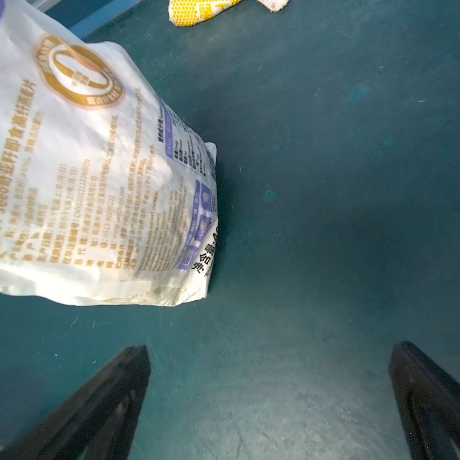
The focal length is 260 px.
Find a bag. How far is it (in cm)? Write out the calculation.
Position in the image: (55, 195)
Opposite edges: (55, 21), (55, 300)
Apparent span = 300 - 21 = 279 px
Physical span: about 14.5 cm
Distance from the camera = focal length * physical span / apparent span = 260 * 14.5 / 279 = 13.5 cm
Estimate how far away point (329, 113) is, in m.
0.24
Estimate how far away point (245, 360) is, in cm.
21.0
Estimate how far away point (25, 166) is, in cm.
11.7
